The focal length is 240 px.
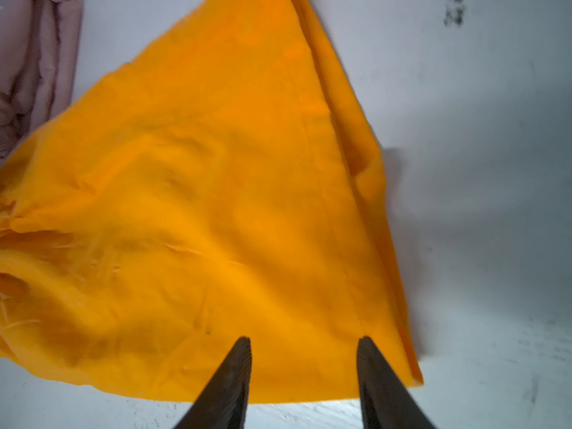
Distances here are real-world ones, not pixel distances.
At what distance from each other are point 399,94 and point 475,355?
15.4cm

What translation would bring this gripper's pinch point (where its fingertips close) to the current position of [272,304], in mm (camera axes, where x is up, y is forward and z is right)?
(-6, 66, -14)

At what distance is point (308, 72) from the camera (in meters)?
0.180

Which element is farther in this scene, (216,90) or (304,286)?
(216,90)

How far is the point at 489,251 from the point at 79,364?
1.051 feet

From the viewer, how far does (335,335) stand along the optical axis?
14.2 centimetres

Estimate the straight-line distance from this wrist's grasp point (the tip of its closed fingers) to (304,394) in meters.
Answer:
0.081

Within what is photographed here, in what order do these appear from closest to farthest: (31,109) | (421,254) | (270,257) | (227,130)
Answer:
(421,254), (270,257), (227,130), (31,109)

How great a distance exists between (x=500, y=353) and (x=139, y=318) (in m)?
0.253

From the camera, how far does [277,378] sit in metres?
0.160

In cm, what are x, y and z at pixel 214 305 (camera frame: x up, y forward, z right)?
(-6.5, 19.1, -5.4)

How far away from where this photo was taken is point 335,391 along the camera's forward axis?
14.5cm

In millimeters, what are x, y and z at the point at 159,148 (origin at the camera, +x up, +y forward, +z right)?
(60, 244, -122)

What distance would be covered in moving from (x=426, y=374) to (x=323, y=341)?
0.062 m

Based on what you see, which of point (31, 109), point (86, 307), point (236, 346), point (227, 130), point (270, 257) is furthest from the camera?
point (31, 109)

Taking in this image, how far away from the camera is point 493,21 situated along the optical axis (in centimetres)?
13.3

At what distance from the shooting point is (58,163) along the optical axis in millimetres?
281

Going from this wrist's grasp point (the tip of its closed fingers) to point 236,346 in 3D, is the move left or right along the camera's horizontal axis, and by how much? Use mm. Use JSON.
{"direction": "left", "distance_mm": 24}

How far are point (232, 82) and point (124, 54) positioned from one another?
0.203 m

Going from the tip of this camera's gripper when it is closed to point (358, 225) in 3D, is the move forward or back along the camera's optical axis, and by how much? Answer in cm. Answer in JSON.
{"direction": "forward", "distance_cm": 4.7}

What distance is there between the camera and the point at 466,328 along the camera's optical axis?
0.128m

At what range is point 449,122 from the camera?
14.1 cm

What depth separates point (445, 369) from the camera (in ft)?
0.432

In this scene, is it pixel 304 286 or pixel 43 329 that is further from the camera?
pixel 43 329

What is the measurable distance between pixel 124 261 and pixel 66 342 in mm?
87

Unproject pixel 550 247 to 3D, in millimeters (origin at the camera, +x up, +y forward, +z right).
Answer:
(-16, 114, 137)

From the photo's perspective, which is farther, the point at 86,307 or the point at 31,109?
the point at 31,109
